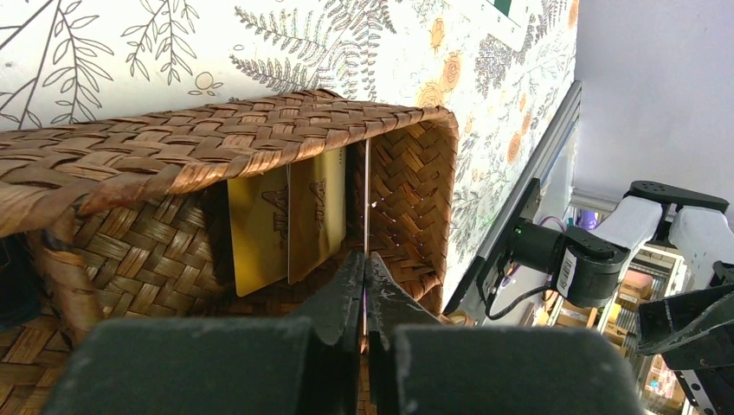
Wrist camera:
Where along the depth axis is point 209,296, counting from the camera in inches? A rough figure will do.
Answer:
about 7 inches
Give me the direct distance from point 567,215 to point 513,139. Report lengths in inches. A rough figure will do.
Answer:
about 20 inches
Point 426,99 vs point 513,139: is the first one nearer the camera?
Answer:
yes
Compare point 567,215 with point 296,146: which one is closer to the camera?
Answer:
point 296,146
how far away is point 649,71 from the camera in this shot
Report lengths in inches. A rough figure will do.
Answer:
about 22 inches
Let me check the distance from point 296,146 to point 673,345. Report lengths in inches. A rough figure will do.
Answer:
about 13 inches
